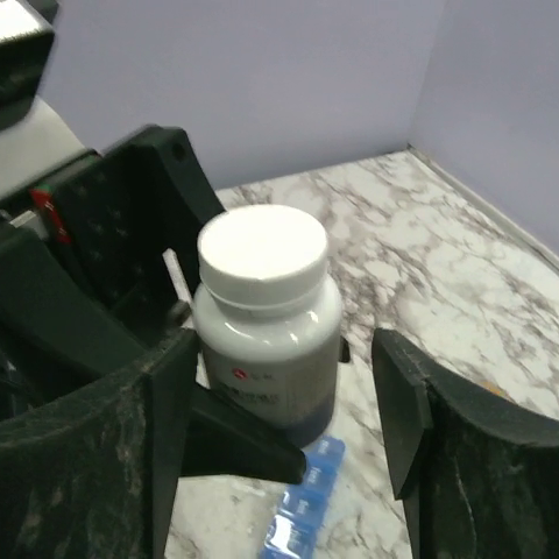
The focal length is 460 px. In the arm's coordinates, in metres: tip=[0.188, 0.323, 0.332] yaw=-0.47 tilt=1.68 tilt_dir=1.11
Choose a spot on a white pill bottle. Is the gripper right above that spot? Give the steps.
White pill bottle: at (269, 303)
Spot straight below the gripper: (285, 337)
Offset right in the picture ≈ -0.006 m
Offset up in the picture ≈ -0.005 m, ignoring height (the point only appears above the landing spot because of the viewpoint)
Picture right, in the arm's axes = (cos(yaw), sin(yaw)) = (cos(-0.47), sin(-0.47)) = (0.892, -0.453)
Picture up, in the arm's axes = (-sin(yaw), cos(yaw)) = (0.453, 0.892)
Move = offset right × picture right + offset up × picture up = -0.006 × (0.892, -0.453) + (-0.005) × (0.453, 0.892) = (-0.008, -0.002) m
Goal = tip + move = (0.188, 0.323) + (-0.008, -0.002) = (0.180, 0.321) m
Distance to move = √((-0.008)² + (-0.002)²) = 0.008 m
Lined up (within 0.02 m)? 0.008 < 0.02, so yes
